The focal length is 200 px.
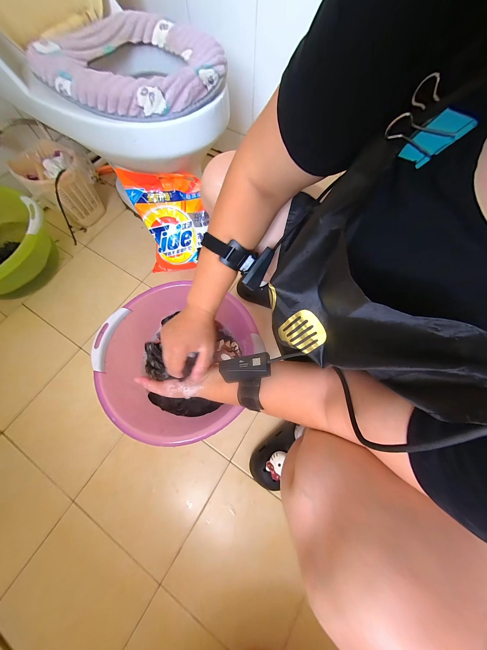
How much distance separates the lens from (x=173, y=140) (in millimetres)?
465

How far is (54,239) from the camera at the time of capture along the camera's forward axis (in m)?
0.86

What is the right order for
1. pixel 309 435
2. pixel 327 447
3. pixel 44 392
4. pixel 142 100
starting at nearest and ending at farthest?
pixel 327 447 → pixel 309 435 → pixel 142 100 → pixel 44 392

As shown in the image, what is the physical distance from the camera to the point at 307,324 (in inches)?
9.99

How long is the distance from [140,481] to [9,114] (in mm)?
1352

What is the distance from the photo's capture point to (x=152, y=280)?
30.58 inches

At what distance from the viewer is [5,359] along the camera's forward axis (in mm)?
675

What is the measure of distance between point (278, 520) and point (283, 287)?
598 mm

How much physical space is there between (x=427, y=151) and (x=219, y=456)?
0.68 m

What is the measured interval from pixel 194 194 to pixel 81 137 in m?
0.28

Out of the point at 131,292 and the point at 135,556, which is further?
the point at 131,292

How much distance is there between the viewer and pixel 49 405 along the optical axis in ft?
2.10

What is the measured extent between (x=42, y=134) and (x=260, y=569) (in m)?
1.63

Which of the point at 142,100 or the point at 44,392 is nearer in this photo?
the point at 142,100

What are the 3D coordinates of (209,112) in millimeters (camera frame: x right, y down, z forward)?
(-75, -472, 456)

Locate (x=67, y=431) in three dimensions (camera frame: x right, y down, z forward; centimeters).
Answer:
(-52.8, 31.8, 61.3)

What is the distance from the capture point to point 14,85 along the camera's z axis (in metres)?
0.50

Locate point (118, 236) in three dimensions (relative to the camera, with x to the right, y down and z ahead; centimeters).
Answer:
(-52.0, -36.9, 85.0)

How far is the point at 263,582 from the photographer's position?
1.585 ft

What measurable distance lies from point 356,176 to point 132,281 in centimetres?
80.7

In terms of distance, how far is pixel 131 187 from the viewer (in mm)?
626

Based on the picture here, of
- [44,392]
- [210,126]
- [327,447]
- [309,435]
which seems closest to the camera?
[327,447]
